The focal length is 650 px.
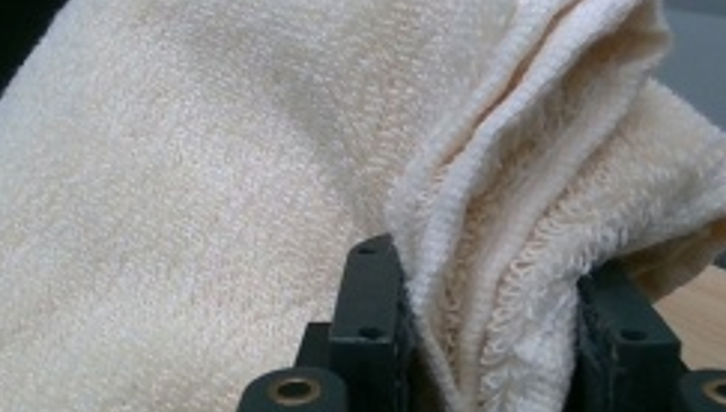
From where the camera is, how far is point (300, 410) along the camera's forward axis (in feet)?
0.213

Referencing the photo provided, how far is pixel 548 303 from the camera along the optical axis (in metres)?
0.080

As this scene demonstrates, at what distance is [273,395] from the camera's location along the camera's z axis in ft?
0.222

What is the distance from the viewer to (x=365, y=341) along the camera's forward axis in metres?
0.072

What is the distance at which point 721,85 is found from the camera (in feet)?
4.249

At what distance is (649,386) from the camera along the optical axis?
0.227 ft

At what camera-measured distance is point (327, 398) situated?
0.067m
